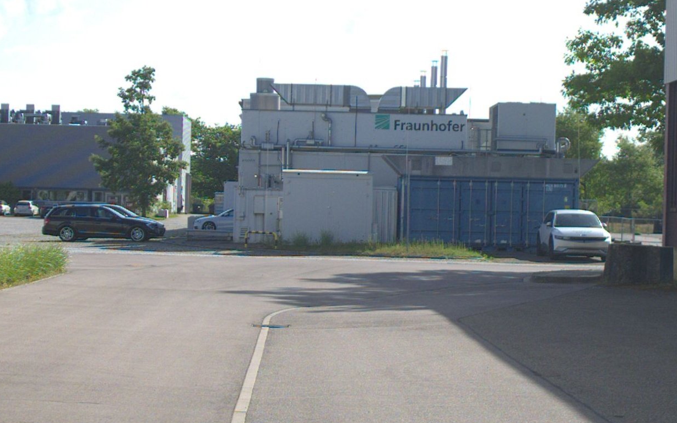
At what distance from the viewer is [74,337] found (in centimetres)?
2062

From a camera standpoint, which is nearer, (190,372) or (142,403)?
(142,403)

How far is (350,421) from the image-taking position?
43.8ft

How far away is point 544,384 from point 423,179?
4953 centimetres

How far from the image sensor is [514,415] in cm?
1362

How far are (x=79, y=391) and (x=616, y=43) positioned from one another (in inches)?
1351

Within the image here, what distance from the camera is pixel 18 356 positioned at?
1784 centimetres

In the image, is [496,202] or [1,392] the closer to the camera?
[1,392]

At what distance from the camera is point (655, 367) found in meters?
17.9

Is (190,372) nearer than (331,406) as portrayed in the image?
No

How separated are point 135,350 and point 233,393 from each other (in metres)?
4.29

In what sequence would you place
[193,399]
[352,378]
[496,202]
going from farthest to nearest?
[496,202] > [352,378] > [193,399]

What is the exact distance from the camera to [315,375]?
17.3 metres

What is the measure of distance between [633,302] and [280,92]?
153ft

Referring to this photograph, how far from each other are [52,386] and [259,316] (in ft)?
38.3

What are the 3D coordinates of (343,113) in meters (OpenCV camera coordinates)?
(0.18, -3.68, 71.77)

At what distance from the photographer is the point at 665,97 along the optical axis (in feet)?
148

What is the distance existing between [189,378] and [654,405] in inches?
169

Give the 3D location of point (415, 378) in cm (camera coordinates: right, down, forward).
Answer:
(68, 148, 1687)

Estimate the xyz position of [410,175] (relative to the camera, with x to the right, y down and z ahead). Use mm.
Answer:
(2712, -1359, 71451)

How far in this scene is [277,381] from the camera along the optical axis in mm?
16729

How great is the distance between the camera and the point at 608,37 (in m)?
47.6

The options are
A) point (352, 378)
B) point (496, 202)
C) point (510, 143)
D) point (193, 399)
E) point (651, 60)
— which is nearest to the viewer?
point (193, 399)
